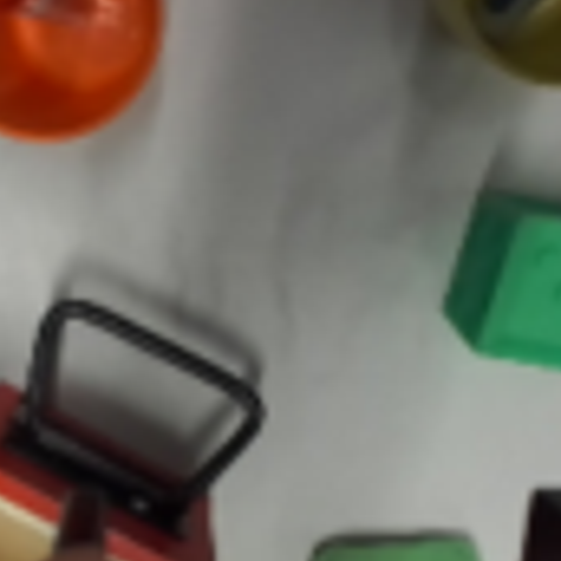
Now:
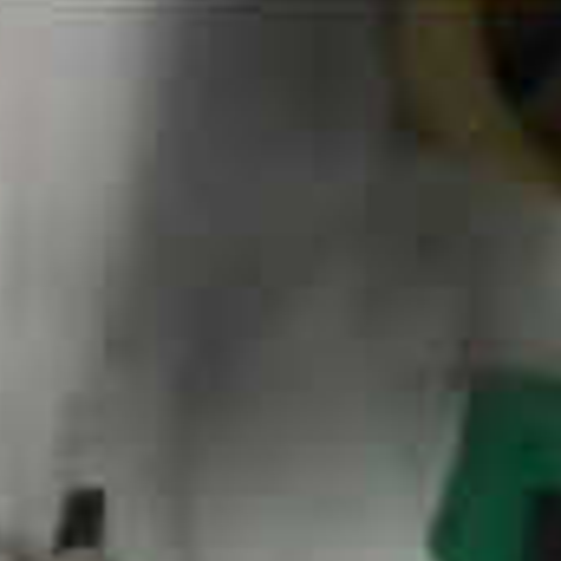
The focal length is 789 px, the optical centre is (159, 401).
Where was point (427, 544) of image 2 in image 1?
[441, 307]
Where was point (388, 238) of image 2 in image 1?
[421, 102]
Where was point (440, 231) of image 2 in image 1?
[455, 98]
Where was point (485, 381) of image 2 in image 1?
[481, 196]
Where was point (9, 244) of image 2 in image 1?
[183, 109]
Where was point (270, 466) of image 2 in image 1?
[341, 254]
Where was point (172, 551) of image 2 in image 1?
[276, 311]
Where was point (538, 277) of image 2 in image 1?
[517, 127]
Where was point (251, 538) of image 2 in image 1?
[327, 302]
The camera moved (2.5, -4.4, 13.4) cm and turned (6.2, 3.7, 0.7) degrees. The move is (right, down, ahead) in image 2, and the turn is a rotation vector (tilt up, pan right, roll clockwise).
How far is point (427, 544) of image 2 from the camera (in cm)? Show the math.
Match in image 1: (441, 307)
Lens distortion: small
With the camera's turn undone = (441, 307) rotated by (-6.2, -3.7, -0.7) degrees = (382, 391)
Shift in y = 391 - 544 = -153 px
Pixels from centre = 391 - 401 = -10 px
Depth = (focal length × move down - pixels from centre × move ahead) / shift = (789 × (-4.4) - (-10) × 13.4) / (-153) = (-3471.6 - (-134)) / (-153) = -3337.6 / (-153) = 21.8 cm
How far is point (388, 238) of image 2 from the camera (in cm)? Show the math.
Match in image 1: (421, 102)
Lens distortion: small
With the camera's turn undone = (421, 102) rotated by (-6.2, -3.7, -0.7) degrees = (355, 198)
Shift in y = 198 - 238 = -40 px
Pixels from centre = 198 - 401 = -203 px
Depth = (focal length × move down - pixels from centre × move ahead) / shift = (789 × (-4.4) - (-203) × 13.4) / (-40) = (-3471.6 - (-2720.2)) / (-40) = -751.4 / (-40) = 18.8 cm
